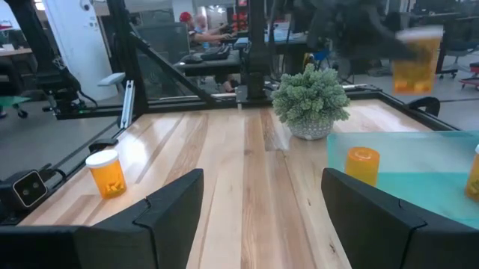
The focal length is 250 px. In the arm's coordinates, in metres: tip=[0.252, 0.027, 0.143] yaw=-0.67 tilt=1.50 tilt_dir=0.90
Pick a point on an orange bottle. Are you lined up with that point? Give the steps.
Orange bottle: pixel (363, 164)
Where the gripper would land if lowered straight down: below the image
Error right in the image ≈ 0.142 m
Error up in the image ≈ 0.173 m
Image right, in the arm's axes = (cos(yaw), sin(yaw)) = (cos(-0.67), sin(-0.67)) = (0.784, -0.621)
Image up, in the arm's axes = (-sin(yaw), cos(yaw)) = (0.621, 0.784)
Move = error right × image right + error up × image up = 0.142 × (0.784, -0.621) + 0.173 × (0.621, 0.784) = (0.219, 0.047) m
Target = tip + move = (0.252, 0.027) + (0.219, 0.047) = (0.471, 0.074) m
Length of the move = √(0.219² + 0.047²) = 0.224 m
Lined up (within 0.02 m)? 0.224 ≥ 0.02, so no
